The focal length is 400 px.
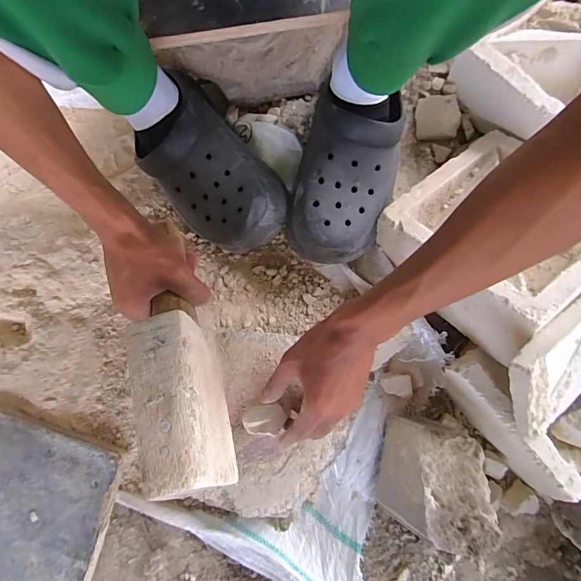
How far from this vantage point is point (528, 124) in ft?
1.465

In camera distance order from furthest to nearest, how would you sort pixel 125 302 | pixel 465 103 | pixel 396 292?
1. pixel 465 103
2. pixel 125 302
3. pixel 396 292

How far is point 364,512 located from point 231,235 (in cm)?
35.4

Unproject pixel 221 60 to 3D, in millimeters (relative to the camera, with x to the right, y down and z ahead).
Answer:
(-78, -262, 451)

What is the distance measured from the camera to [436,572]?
464 mm

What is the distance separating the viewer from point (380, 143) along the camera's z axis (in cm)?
44.1

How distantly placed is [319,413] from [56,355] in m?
0.323

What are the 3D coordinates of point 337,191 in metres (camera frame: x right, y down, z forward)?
(0.053, -0.110, 0.443)

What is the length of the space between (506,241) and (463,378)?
220mm

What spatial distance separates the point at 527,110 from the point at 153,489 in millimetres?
518

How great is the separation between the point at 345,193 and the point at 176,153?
0.638ft

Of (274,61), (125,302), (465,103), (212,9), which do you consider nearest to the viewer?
(125,302)

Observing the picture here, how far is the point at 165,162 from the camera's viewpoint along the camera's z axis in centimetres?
44.9

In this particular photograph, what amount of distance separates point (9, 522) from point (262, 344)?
0.348 meters

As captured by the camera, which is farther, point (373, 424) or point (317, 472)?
point (373, 424)

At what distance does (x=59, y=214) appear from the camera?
1.576 feet

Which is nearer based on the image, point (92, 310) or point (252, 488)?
point (252, 488)

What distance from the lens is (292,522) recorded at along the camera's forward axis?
46.7 cm

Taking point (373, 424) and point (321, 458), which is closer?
point (321, 458)

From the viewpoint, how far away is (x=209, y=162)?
44.6 centimetres

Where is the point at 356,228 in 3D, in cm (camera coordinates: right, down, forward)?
(7.5, -7.1, 44.7)

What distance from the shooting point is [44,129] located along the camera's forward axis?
310 mm

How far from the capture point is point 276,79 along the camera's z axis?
1.624 feet
